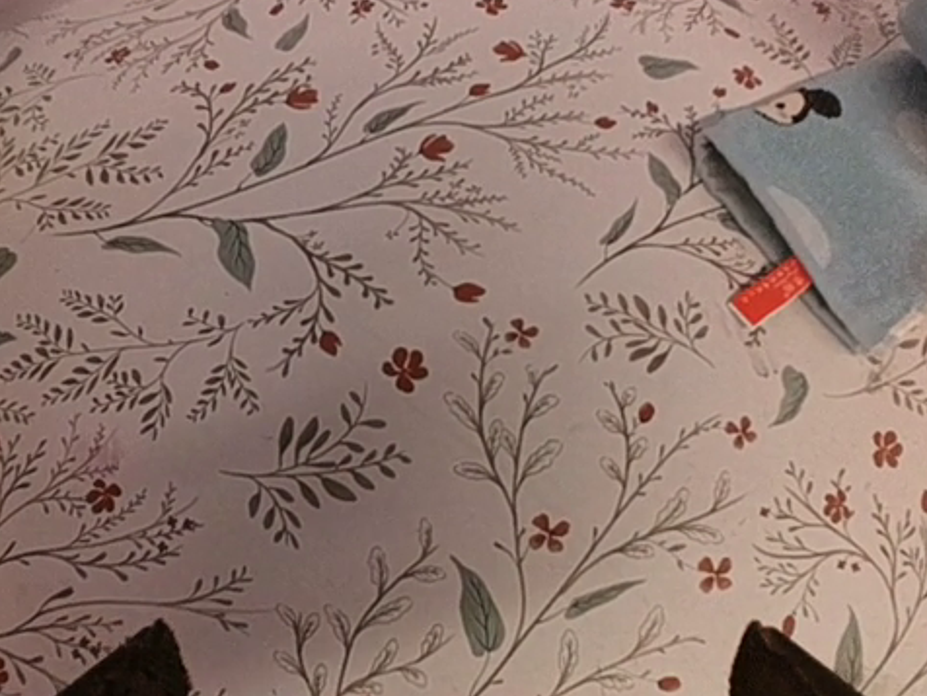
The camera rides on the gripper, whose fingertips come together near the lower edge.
the blue towel at pixel 861,160 lateral side relative to the gripper: right
sideways alignment to the small red tag (meters; use signs: + is right): +0.139
the blue towel at pixel 861,160 depth along approach from the fingertips (meters): 0.218
end effector to the small red tag axial (meters): 0.180
Image-frame vertical shift to point the fingers at the blue towel at pixel 861,160: up
